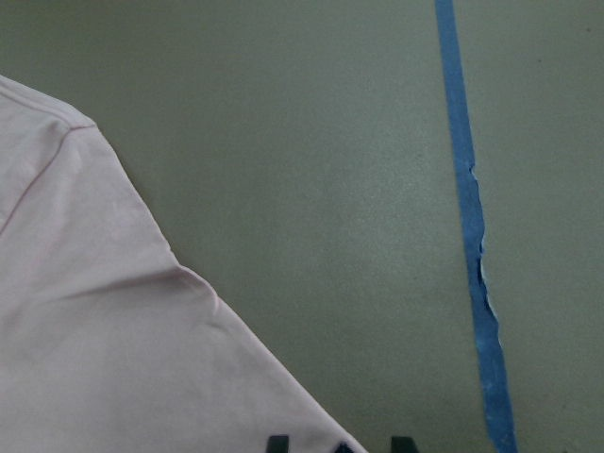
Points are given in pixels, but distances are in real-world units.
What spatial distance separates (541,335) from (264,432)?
0.376 feet

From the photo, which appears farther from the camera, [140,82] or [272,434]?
[140,82]

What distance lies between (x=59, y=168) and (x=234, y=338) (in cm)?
12.8

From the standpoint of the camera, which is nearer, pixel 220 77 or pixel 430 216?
pixel 430 216

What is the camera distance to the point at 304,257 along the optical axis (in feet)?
0.64

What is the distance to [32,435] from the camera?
0.553 feet

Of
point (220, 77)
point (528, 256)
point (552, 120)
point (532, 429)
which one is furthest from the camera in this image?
point (220, 77)

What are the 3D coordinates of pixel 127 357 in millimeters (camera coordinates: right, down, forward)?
(-72, 55, 180)

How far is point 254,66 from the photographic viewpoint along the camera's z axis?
9.70 inches

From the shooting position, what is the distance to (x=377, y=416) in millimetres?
164

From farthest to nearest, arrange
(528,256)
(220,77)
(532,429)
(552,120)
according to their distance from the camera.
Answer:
(220,77) → (552,120) → (528,256) → (532,429)

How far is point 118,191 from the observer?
0.705 feet

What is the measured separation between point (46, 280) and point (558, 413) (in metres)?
0.22

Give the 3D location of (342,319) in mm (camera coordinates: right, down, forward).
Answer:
(16, 39, 181)

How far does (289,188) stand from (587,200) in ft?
0.45

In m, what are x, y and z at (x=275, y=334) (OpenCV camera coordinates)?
(-0.012, 0.045, 0.180)

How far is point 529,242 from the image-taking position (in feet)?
0.62

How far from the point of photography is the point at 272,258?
0.640 ft

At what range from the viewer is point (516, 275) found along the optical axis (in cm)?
18.4

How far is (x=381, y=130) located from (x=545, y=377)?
13.1 centimetres

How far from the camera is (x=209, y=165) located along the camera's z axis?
0.22m

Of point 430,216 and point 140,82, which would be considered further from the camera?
point 140,82

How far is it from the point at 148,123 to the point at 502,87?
0.616 feet
